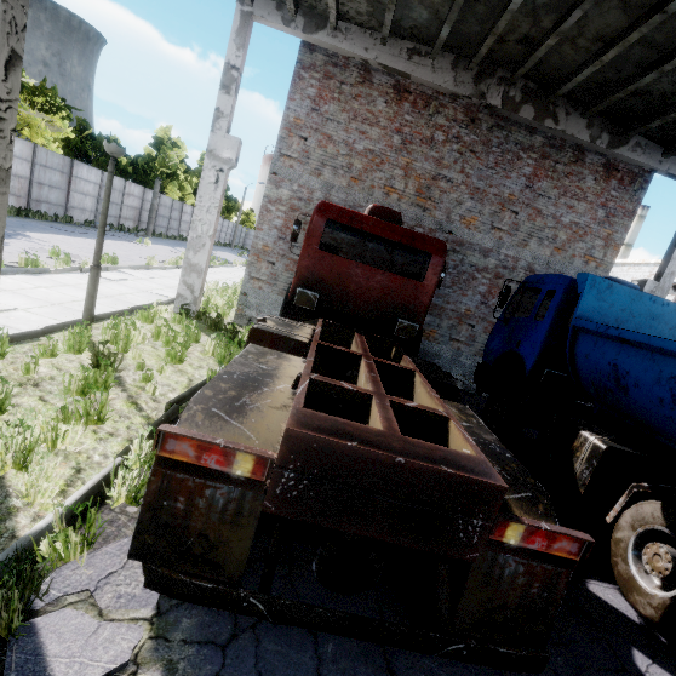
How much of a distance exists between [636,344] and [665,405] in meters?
0.91

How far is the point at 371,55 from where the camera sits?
393 inches

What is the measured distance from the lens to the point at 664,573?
388 centimetres

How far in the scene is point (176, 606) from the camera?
107 inches

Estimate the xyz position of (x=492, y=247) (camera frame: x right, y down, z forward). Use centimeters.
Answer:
(464, -268, 1158)

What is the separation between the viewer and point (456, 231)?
11493mm

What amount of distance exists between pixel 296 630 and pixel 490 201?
37.9ft

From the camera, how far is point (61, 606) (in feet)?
8.27

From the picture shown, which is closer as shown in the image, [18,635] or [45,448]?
[18,635]

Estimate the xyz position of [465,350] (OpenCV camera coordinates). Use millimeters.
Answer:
(4076, 415, 12160)

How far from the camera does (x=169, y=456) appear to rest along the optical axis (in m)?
2.27

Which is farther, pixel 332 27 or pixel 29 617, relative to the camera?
pixel 332 27

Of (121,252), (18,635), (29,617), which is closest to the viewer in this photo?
(18,635)

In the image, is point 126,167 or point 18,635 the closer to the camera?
point 18,635

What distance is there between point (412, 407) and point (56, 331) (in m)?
6.87

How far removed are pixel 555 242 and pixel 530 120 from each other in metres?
3.45

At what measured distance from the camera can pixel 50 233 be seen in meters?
18.6

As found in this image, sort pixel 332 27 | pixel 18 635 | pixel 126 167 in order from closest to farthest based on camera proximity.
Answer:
pixel 18 635 < pixel 332 27 < pixel 126 167

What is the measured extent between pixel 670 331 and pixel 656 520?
13.3 ft

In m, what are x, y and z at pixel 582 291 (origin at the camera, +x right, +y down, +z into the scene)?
(4.25, -0.80, 6.63)

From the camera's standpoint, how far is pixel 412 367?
4.99 m

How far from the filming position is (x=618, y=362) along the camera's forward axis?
5.52m

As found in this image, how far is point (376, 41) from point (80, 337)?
31.4 ft
